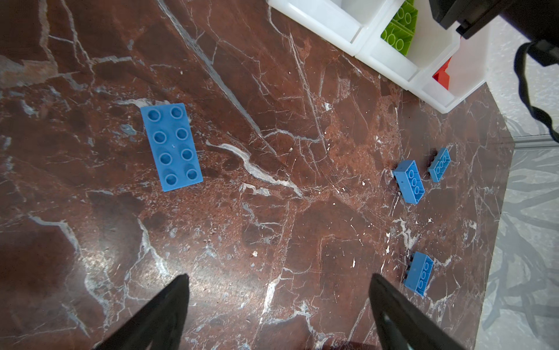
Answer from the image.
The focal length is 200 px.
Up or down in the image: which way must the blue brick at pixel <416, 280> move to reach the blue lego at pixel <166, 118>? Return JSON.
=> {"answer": "up"}
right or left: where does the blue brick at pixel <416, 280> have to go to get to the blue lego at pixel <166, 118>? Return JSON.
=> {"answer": "left"}
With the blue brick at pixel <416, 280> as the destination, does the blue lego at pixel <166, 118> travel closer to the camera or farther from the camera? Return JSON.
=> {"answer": "farther"}
